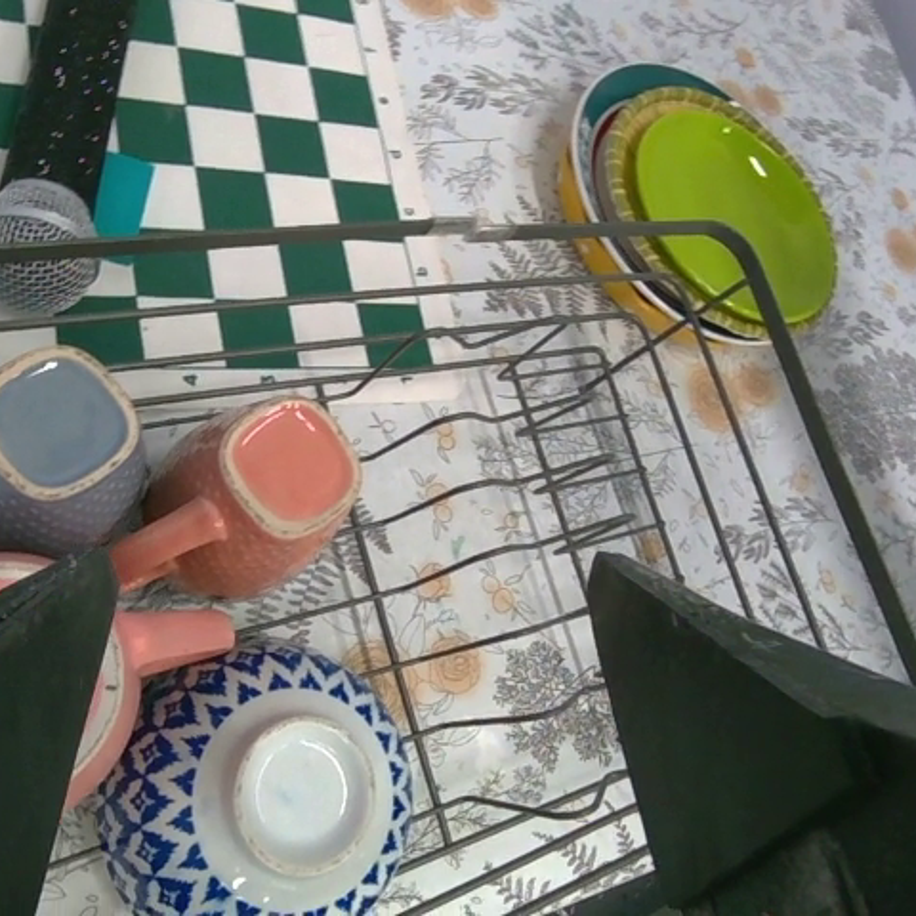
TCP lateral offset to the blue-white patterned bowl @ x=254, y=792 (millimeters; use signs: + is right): -30
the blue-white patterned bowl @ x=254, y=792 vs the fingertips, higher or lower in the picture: lower
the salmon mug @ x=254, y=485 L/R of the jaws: left
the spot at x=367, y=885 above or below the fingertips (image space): below
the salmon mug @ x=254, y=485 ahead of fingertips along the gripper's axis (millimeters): 75
